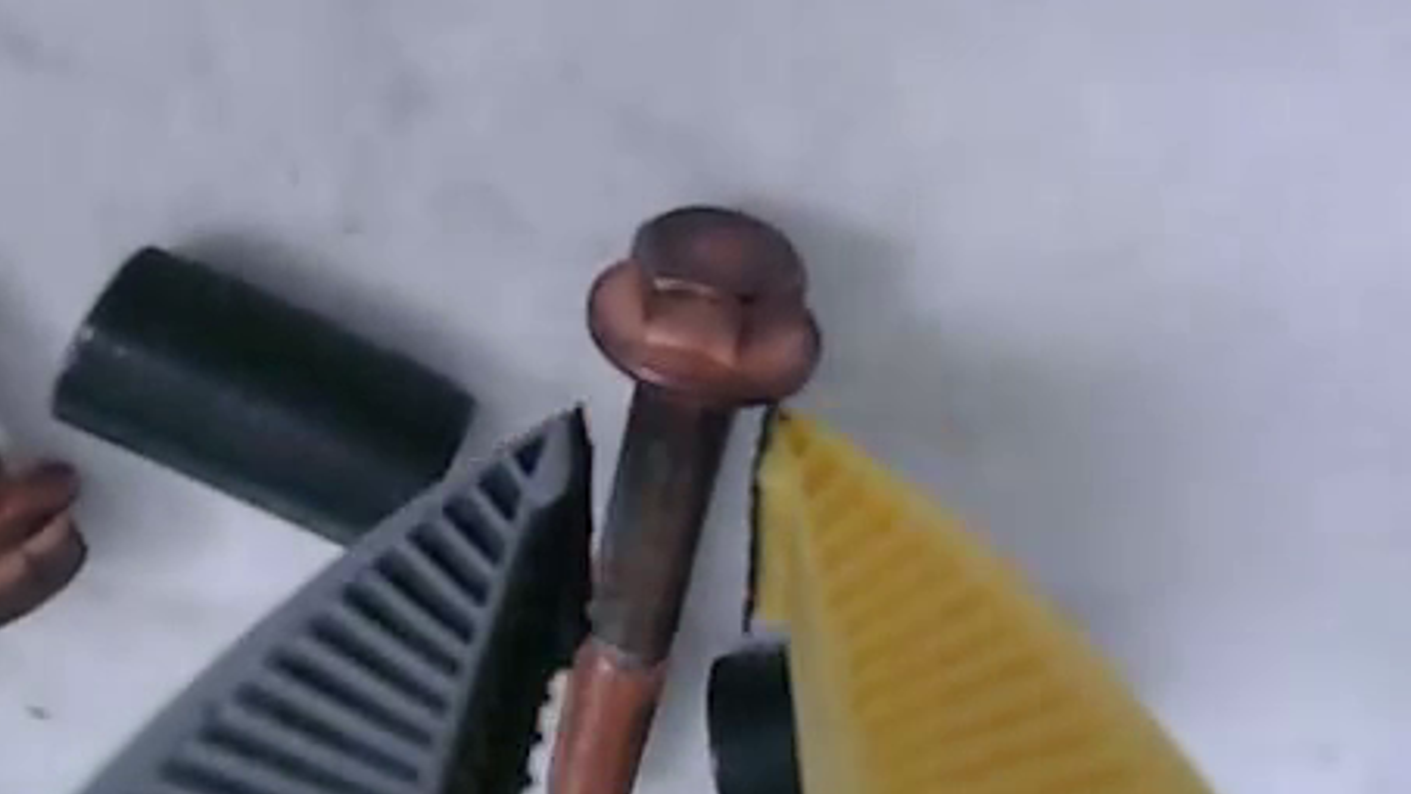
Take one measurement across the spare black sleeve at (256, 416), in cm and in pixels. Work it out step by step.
True span ≈ 1.9 cm
Edges: (224, 490), (305, 308)
Span in pixels = √((305 − 224)² + (490 − 308)²) = 199 px
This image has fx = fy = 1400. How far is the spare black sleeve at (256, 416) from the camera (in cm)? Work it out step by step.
Depth = focal length × true span / span in pixels = 1400 × 1.9 / 199 = 13.4 cm
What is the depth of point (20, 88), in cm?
13.7
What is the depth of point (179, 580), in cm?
16.3
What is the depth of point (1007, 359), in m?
0.138
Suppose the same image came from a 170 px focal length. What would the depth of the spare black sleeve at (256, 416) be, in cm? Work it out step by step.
Depth = focal length × true span / span in pixels = 170 × 1.9 / 199 = 1.6 cm
